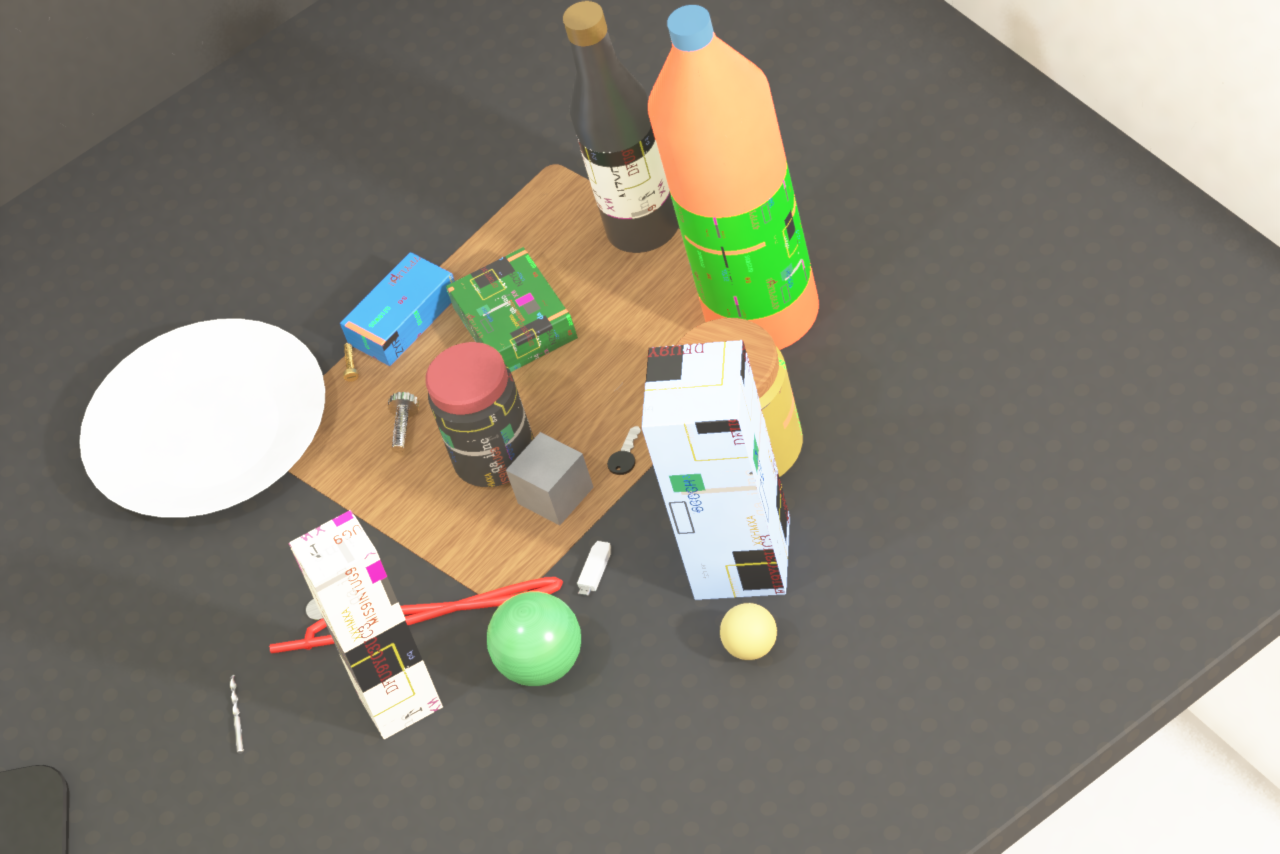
From the lens, the bolt seen at (402, 412) is about 8.3 ft away.
Given the spot at pixel (208, 166) and the ball seen at (533, 638), the farther one from the lens is the spot at pixel (208, 166).
Looking at the spot at pixel (98, 355) and the spot at pixel (342, 636), what sits nearer the lens is the spot at pixel (342, 636).
The ball seen at (533, 638) and the box seen at (512, 309) are 1.1 ft apart.
